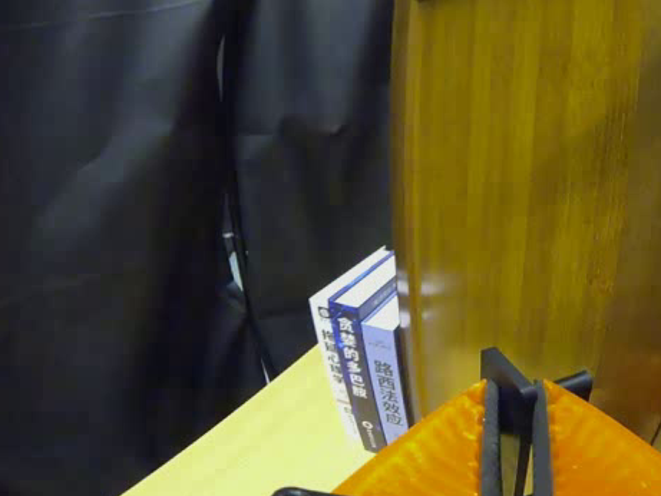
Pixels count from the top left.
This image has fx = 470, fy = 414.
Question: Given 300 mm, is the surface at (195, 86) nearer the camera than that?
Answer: Nope

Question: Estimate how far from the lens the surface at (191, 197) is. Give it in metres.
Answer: 0.69 m

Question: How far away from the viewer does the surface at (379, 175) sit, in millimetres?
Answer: 750 mm

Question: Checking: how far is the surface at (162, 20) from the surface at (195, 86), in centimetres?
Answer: 12 cm

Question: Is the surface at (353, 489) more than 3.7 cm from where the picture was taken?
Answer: Yep

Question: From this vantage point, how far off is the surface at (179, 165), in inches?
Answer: 25 in

